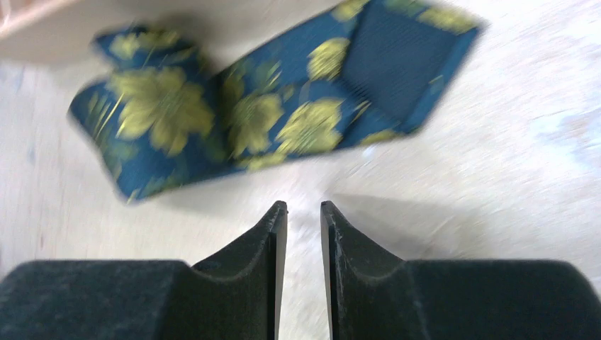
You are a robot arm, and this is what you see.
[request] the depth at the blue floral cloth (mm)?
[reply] around 150 mm
